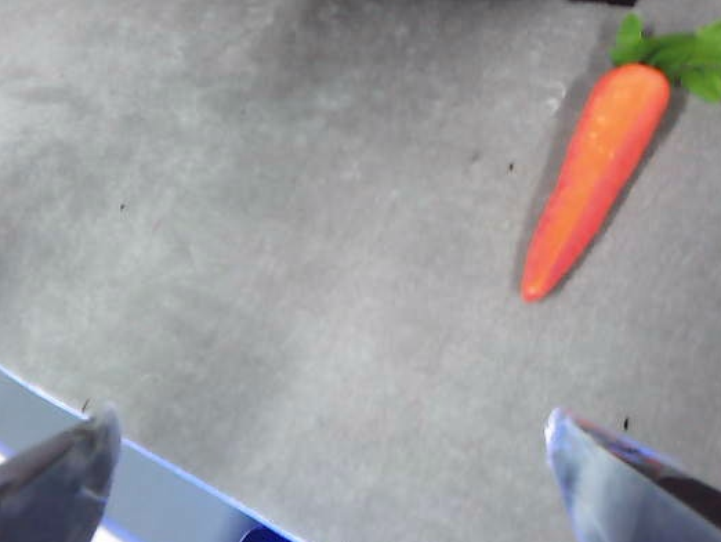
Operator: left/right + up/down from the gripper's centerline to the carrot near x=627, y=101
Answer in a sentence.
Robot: 15.2 centimetres to the right and 5.4 centimetres up should do it.
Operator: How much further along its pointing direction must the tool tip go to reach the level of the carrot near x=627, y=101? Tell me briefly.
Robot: Around 23.0 centimetres to go.
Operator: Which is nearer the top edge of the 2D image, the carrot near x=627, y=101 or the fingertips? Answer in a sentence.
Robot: The carrot near x=627, y=101 is closer to the top edge than the fingertips.
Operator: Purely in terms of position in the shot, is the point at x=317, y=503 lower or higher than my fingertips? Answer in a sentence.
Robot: The point at x=317, y=503 is lower in the shot.
